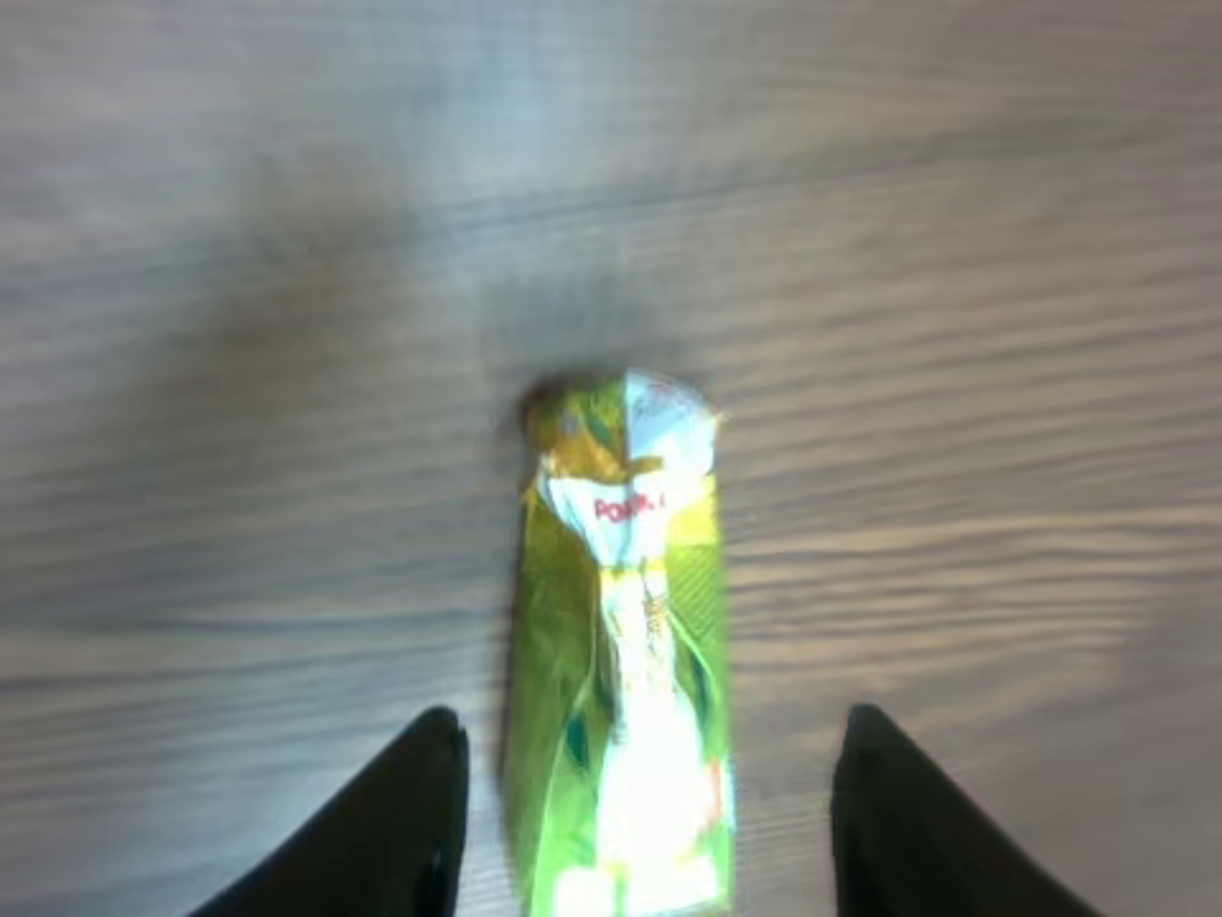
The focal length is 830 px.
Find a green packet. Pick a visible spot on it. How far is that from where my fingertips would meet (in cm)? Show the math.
Where the fingertips would meet: pixel (627, 753), depth ≈ 9.5 cm
Green packet: pixel (619, 798), depth ≈ 18.4 cm
Forward = object depth − fingertip depth = 18.4 − 9.5 = 8.9 cm
Right of the fingertips ≈ -0.3 cm
Down from the fingertips ≈ 4.2 cm
Straight-line distance = √(forward² + right² + down²) = √(8.9² + (-0.3)² + 4.2²) = 9.8 cm
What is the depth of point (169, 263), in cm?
17.5
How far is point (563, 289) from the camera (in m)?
0.200
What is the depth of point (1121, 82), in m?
0.230
